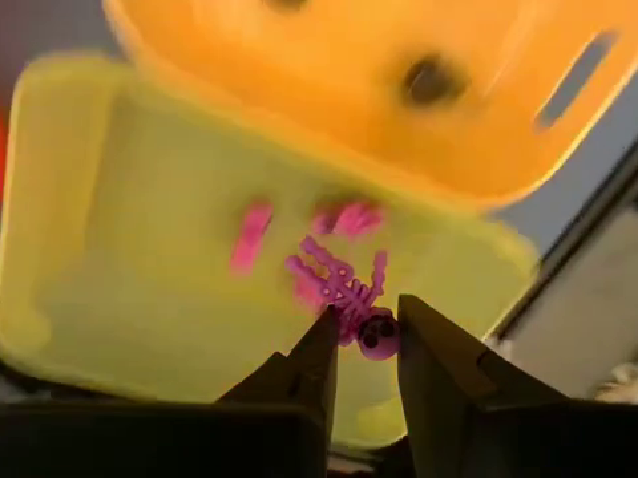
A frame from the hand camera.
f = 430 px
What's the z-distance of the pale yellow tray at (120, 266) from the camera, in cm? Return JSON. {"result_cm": 22.6}
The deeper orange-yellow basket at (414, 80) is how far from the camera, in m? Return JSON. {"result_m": 0.180}
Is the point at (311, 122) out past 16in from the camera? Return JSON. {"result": false}
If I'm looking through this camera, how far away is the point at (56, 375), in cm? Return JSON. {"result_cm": 17.4}
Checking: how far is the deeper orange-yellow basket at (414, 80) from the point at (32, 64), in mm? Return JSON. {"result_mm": 159}
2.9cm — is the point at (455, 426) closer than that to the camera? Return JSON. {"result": false}
